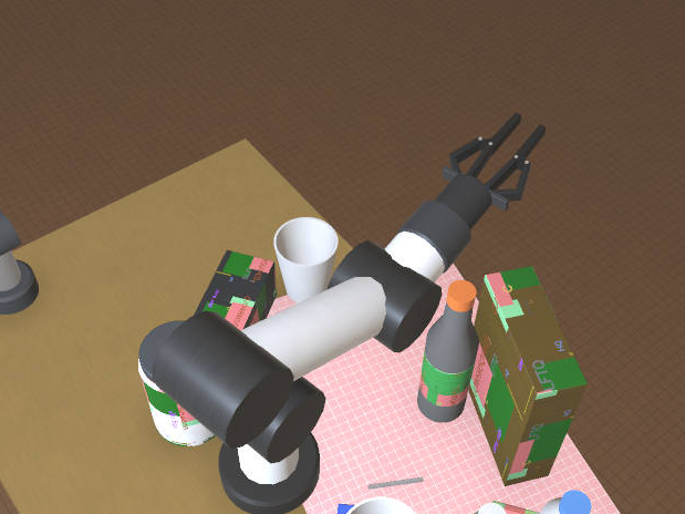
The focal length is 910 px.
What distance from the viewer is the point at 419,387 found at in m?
1.106

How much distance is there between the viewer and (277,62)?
248.8 cm

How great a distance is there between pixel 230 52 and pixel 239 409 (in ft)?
6.096

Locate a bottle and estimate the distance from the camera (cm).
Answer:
(449,357), 100.9 cm

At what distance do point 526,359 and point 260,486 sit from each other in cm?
33.4

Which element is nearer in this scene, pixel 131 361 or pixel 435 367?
pixel 435 367

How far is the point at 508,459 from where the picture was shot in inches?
40.66

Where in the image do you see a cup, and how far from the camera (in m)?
(305, 249), 1.234 m

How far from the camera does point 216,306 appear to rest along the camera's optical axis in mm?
1137

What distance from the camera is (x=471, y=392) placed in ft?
3.718

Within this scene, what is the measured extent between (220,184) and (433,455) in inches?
20.86

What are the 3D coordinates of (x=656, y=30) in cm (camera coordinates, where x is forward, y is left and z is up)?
(261.2, -91.4, 65.9)

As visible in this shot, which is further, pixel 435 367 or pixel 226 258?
pixel 226 258

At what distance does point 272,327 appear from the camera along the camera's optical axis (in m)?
0.877

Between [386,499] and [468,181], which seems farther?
[468,181]

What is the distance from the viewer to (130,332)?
1.200 m

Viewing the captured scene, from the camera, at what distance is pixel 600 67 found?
250.3 cm

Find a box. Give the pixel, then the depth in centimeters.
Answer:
[522,376], 93.3 centimeters

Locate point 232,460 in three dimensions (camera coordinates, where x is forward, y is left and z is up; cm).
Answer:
(104.8, 12.5, -23.2)

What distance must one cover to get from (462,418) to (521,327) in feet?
0.708
